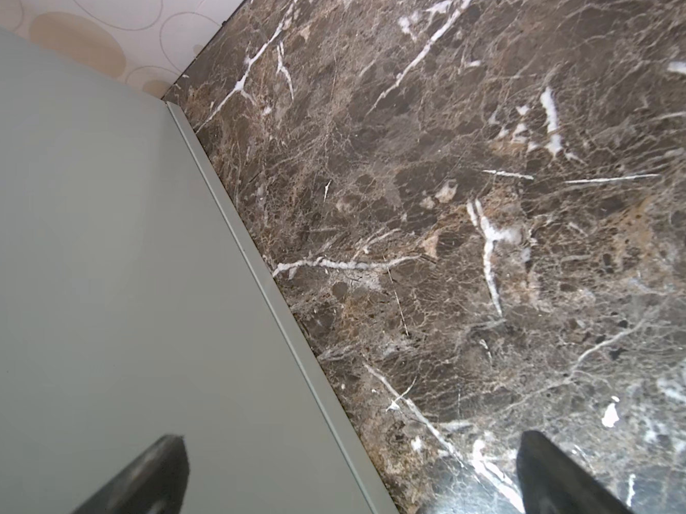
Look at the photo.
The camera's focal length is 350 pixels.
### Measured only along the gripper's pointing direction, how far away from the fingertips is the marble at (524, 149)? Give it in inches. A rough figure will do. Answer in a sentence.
The marble at (524, 149) lies ahead of the gripper tips, along the gripper axis, by 6 in.

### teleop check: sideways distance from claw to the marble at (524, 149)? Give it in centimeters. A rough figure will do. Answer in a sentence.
The left/right displacement of the marble at (524, 149) relative to the tool tip is 11 cm to the right.

